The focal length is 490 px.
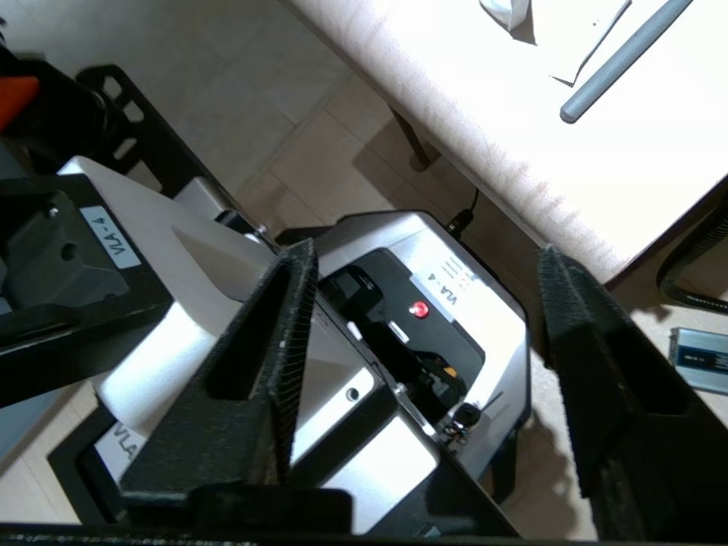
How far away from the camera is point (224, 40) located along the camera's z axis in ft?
4.507

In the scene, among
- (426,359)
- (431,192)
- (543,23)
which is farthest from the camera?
(431,192)

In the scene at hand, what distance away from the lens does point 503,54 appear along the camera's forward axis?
28.7 cm

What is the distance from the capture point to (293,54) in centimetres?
129.1

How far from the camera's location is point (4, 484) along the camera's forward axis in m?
1.385

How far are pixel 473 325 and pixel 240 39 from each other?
3.487ft

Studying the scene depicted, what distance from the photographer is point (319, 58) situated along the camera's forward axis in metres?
1.265

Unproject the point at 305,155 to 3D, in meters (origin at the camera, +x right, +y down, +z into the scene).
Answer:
(-0.146, -0.291, 1.226)

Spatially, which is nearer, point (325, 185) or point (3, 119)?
point (3, 119)

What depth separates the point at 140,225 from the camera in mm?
258

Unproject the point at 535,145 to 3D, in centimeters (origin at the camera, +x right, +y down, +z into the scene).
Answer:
(9.7, -7.3, 27.5)

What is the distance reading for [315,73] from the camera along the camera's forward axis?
1.258 metres

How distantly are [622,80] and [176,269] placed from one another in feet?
0.849

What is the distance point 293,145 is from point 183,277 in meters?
1.042

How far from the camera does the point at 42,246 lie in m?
0.230

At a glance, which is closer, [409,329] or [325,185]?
[409,329]

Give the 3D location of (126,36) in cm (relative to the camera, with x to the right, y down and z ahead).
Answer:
(-71.0, -70.9, 149.5)

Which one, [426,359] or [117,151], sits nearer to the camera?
[117,151]

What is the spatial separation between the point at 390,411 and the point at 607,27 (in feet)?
1.029

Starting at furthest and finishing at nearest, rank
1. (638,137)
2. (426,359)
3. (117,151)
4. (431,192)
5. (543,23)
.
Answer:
(431,192), (426,359), (117,151), (543,23), (638,137)

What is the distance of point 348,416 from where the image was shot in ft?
1.398

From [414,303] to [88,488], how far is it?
1.669ft

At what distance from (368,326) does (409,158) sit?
46.4 centimetres
